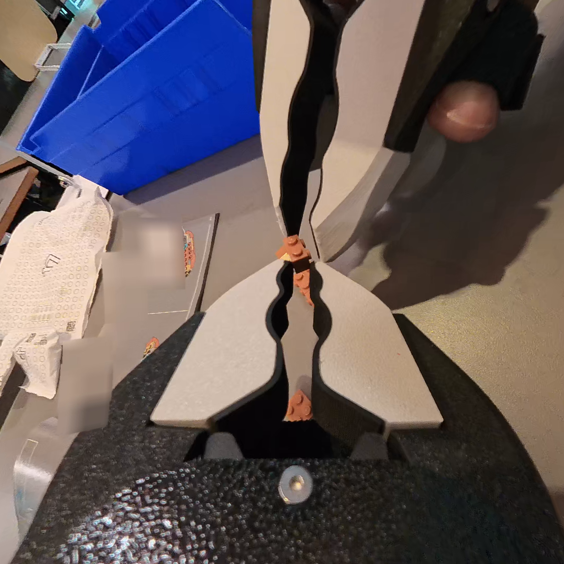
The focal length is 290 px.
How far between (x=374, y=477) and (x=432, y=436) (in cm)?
1.8

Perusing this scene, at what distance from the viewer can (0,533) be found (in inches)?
10.59

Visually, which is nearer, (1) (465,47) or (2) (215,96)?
(1) (465,47)

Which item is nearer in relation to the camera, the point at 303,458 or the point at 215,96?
the point at 303,458

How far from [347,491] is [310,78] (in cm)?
12.7

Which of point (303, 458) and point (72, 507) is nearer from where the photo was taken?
point (72, 507)

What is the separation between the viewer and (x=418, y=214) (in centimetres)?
16.5

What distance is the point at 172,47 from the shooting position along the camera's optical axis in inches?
8.21

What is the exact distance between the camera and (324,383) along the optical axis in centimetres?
6.9

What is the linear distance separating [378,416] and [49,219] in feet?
1.64

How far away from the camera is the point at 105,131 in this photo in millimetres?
290

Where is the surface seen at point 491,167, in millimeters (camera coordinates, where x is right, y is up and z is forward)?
(116, 63, 152)

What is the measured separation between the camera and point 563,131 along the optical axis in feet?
0.46

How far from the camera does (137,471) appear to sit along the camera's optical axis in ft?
0.18

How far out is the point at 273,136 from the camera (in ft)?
0.41

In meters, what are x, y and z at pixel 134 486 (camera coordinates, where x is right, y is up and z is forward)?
(-0.025, -0.036, 0.051)

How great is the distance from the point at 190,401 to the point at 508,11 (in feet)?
0.42
